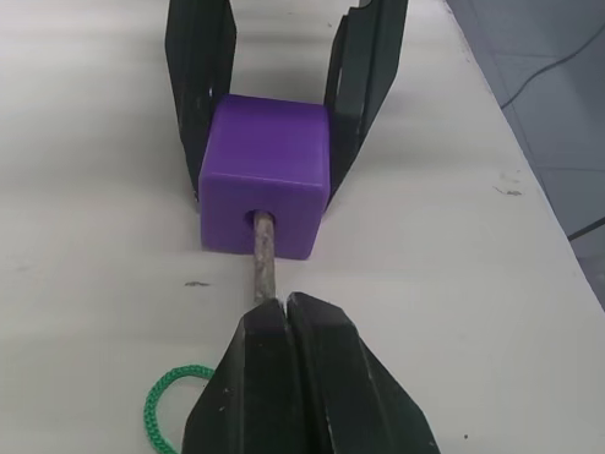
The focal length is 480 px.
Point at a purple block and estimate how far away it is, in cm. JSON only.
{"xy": [266, 164], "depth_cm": 11.2}
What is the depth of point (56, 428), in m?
0.102
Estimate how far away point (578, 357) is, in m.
0.115
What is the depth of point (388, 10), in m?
0.117
